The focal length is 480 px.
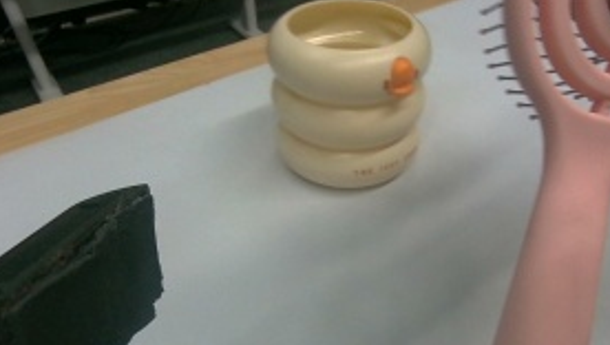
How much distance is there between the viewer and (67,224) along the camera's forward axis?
7.5 cm

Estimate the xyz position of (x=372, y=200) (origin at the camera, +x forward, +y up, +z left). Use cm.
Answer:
(31.9, -1.9, -4.6)

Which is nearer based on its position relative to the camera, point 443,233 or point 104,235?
point 104,235

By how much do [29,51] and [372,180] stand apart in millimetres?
1571

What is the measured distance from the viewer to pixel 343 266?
277mm

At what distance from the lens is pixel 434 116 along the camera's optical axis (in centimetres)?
39.0

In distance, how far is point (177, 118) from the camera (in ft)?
1.325

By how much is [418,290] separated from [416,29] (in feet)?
0.509

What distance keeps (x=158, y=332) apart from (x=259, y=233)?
82mm

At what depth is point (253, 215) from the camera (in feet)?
1.026

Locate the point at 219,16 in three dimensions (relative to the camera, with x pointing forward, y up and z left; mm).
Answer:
(2125, 668, 360)

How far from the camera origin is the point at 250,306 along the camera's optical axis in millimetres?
260

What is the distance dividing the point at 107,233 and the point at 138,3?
2096 mm

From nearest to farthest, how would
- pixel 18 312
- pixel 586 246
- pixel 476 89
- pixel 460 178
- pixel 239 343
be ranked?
pixel 18 312
pixel 586 246
pixel 239 343
pixel 460 178
pixel 476 89

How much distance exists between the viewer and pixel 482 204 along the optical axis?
1.016 ft

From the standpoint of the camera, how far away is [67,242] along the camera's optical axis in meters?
0.070

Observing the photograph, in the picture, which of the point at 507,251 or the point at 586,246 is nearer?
the point at 586,246

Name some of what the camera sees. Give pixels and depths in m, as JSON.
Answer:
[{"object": "brush handle", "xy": [564, 211], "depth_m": 0.121}]
